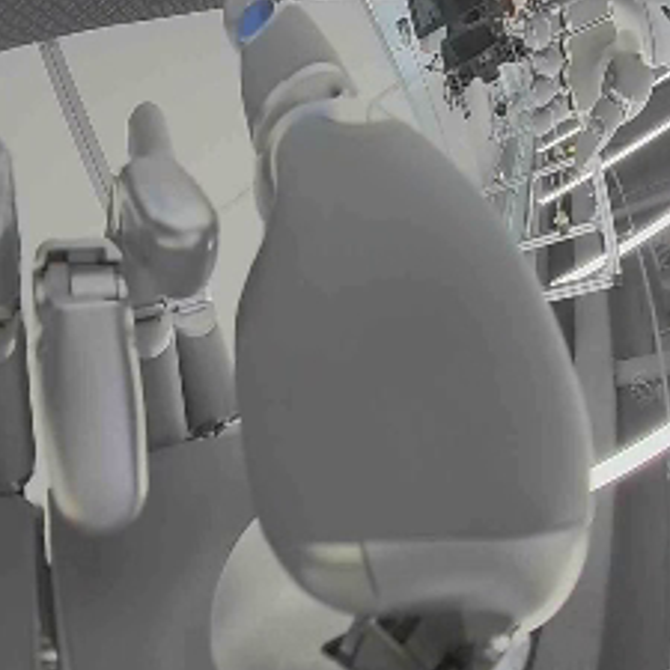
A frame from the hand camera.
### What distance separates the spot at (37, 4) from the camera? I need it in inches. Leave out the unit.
6.0

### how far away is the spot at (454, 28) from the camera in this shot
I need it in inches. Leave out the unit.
64.4

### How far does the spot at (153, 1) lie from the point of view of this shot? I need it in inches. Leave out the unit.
9.5

